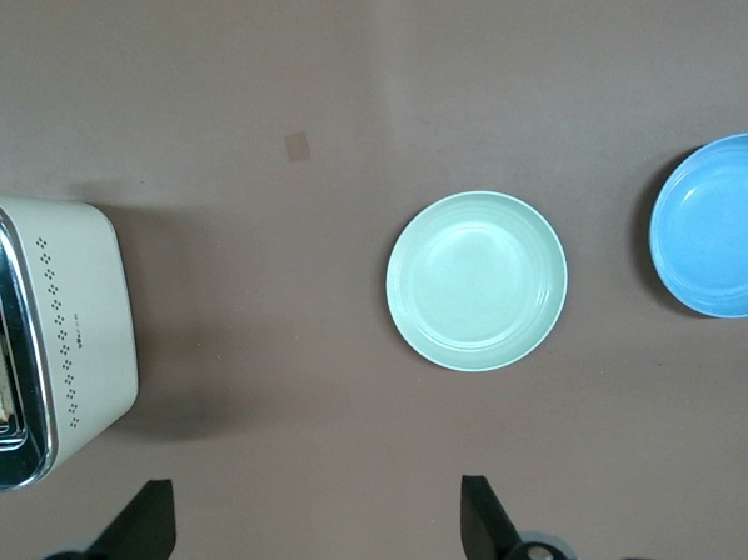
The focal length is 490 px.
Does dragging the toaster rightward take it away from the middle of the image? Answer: No.
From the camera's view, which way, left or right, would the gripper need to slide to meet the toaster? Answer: Left.
